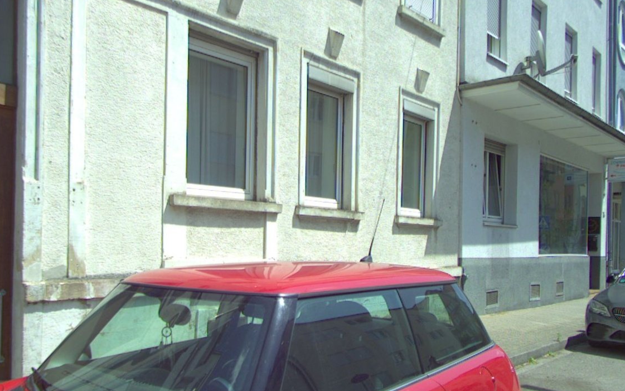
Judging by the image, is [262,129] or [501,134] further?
[501,134]

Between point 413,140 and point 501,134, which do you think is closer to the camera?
point 413,140

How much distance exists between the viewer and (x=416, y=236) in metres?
9.50

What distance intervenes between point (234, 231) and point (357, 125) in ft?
9.24

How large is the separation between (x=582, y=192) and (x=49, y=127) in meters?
17.0

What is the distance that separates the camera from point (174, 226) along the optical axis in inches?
225

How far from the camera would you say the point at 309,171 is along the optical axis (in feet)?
27.9

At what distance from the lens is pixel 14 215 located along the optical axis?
4509 mm

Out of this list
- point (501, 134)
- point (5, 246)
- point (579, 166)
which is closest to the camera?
point (5, 246)

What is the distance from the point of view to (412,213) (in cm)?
968

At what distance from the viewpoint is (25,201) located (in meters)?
4.44

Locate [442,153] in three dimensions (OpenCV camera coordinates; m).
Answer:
(2.23, -0.69, 10.31)

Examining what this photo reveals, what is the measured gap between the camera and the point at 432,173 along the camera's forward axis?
10.1 metres

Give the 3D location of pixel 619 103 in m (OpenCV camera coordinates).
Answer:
(9.45, -2.71, 19.33)

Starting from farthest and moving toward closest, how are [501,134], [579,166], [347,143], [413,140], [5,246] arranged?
[579,166] → [501,134] → [413,140] → [347,143] → [5,246]

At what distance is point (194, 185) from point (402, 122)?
17.9 ft

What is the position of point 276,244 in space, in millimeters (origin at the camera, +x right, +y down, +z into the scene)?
(-451, 584, 6833)

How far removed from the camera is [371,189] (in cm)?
856

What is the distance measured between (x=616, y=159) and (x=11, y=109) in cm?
1756

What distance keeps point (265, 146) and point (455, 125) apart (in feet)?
16.5

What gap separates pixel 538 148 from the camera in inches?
534

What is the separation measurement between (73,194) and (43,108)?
77 cm

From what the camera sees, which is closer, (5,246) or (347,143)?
(5,246)
